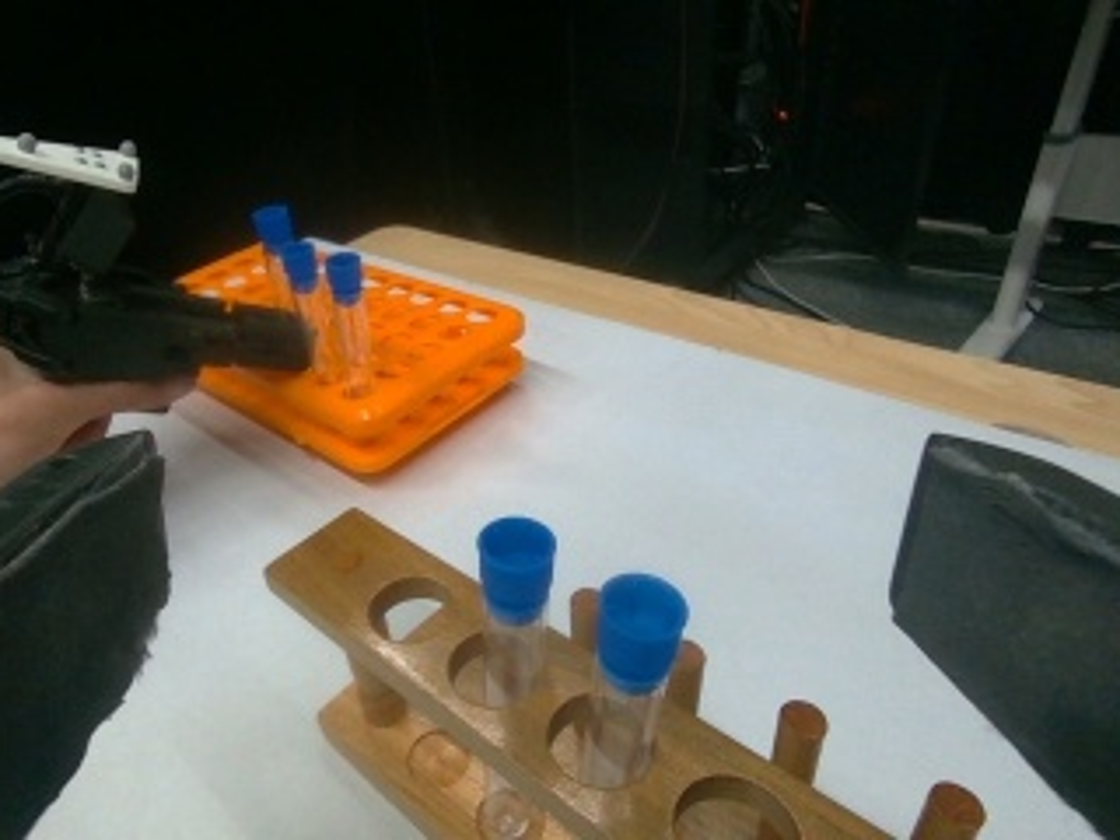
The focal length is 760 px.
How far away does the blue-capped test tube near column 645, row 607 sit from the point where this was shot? The z-distance from the camera to the blue-capped test tube near column 645, row 607 is 14.2cm.
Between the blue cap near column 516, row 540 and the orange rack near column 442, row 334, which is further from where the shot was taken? Comparing the orange rack near column 442, row 334 with the blue cap near column 516, row 540, the object at greater depth is the orange rack.
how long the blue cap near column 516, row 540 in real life End to end, the blue cap near column 516, row 540 spans about 2.1cm.
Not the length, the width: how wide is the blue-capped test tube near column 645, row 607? In reality, the blue-capped test tube near column 645, row 607 is 1.3cm wide.
